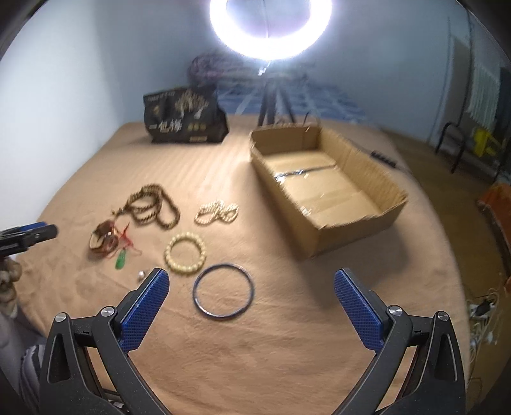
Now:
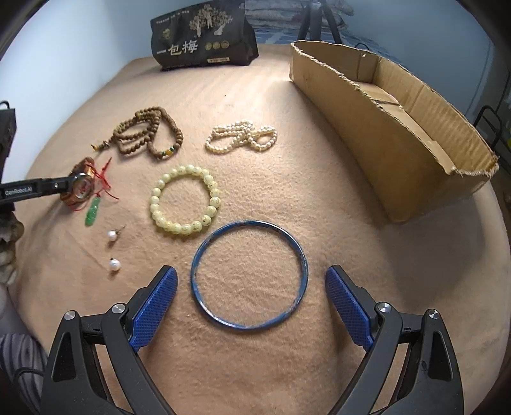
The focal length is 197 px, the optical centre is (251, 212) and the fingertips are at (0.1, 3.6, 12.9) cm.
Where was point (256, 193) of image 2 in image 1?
[226, 248]
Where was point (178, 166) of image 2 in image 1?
[179, 233]
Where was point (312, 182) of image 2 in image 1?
[258, 239]
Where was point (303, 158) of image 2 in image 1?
[253, 225]
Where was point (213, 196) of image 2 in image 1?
[202, 251]
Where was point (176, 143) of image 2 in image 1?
[176, 217]
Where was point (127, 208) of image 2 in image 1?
[149, 258]
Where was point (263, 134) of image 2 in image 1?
[230, 211]
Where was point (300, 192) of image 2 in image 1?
[250, 246]
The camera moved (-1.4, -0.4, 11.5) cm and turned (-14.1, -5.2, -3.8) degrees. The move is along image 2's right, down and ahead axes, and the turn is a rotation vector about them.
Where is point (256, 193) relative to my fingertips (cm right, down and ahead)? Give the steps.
Match in image 1: (226, 248)
Lens distortion: too large to triangulate
Depth by eye: about 14.1 cm
Right of the camera = (x - centre x) * depth / focal length = (256 - 251) * 14.1 / 197 = 0.4 cm
Down from the camera = (y - centre y) * depth / focal length = (193 - 212) * 14.1 / 197 = -1.4 cm
Offset = (right, down, depth) - fingertips = (0.4, -1.4, 14.1) - (0.1, 3.6, 12.9) = (0.3, -5.0, 1.2) cm
Is that point where the fingertips would close? no
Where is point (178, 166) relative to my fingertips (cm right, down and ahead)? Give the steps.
Match in image 1: (179, 233)
Lens distortion: small
Corrected for the turn = (179, 233) rotated by (14.1, 5.2, 3.8) degrees = (199, 180)
Disparity in x = 199 - 178 = 21 px
Pixels from centre = 199 - 251 = -52 px
Depth = (focal length * move right - pixels from centre * move ahead) / disparity = (197 * (-1.4) - (-52) * 11.5) / 21 = (-275.8 - (-598)) / 21 = 322.2 / 21 = 15.3 cm
Right of the camera: about -6.1 cm
Down from the camera: about -3.8 cm
Offset = (right, down, depth) - fingertips = (-6.1, -3.8, 15.3) - (0.1, 3.6, 12.9) = (-6.2, -7.4, 2.4) cm
Is that point where the fingertips would close? no
